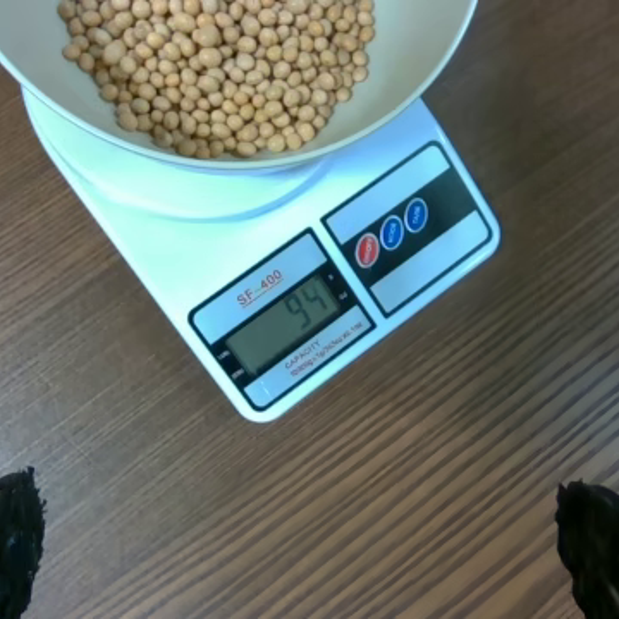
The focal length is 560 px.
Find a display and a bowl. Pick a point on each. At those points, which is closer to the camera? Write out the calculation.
Display: at (306, 306), depth ≈ 25.3 cm
Bowl: at (21, 26), depth ≈ 18.6 cm
Comparison: 18.6 < 25.3
Closer to the camera: bowl
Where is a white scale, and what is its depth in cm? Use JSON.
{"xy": [291, 258], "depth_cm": 24.8}
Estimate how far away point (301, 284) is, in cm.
25.1
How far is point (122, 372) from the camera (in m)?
0.258
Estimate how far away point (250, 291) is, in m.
0.246
